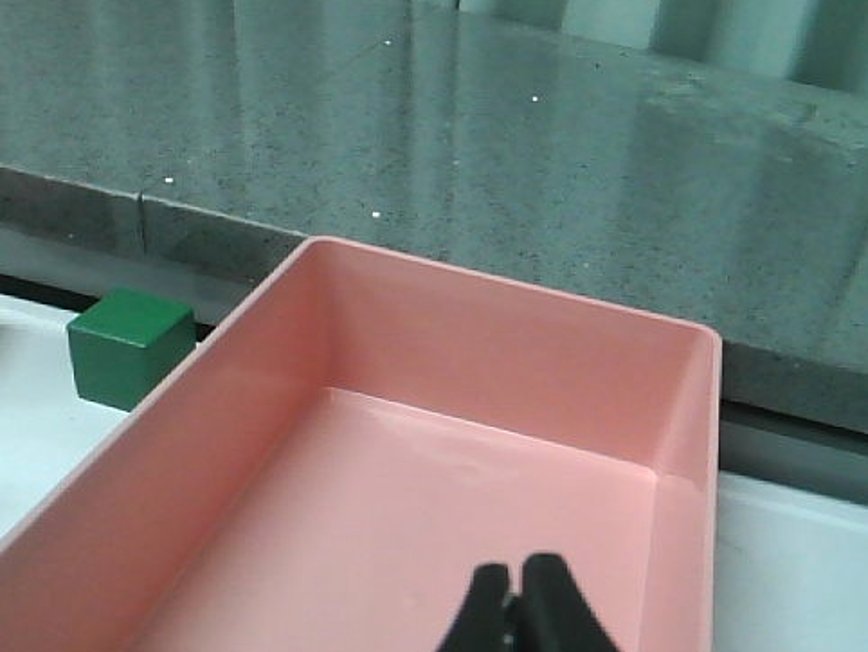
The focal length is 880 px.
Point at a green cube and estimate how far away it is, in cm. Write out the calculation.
Pixel: (132, 337)
Edge pixels: (77, 387), (167, 301)
Size in pixels = √((167 - 77)² + (387 - 301)²) = 124 px
True size ≈ 7.0 cm
Depth = focal length · true size / size in pixels = 880 · 7.0 / 124 = 49.7 cm
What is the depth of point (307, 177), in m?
0.592
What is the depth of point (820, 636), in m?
0.462
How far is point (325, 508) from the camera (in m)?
0.469
